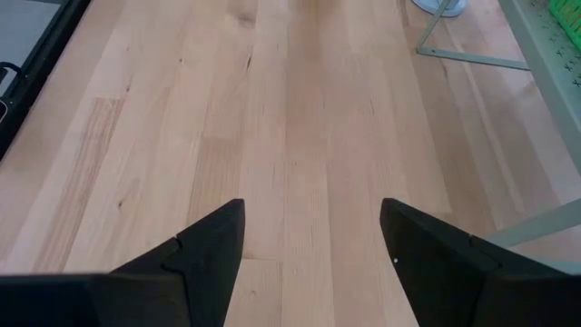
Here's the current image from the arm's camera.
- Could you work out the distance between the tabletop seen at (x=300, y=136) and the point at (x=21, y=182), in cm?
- 28.3cm
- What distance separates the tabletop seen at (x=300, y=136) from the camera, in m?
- 0.348m
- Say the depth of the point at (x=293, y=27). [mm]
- 441mm
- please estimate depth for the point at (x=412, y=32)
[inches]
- 18.6in
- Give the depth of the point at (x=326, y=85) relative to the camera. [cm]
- 39.3cm
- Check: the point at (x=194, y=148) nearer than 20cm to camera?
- no
